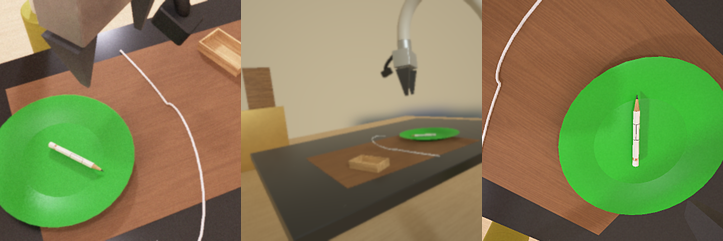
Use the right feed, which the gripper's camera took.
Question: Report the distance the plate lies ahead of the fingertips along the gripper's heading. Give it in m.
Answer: 0.171 m

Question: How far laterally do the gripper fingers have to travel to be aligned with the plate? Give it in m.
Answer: right 0.124 m

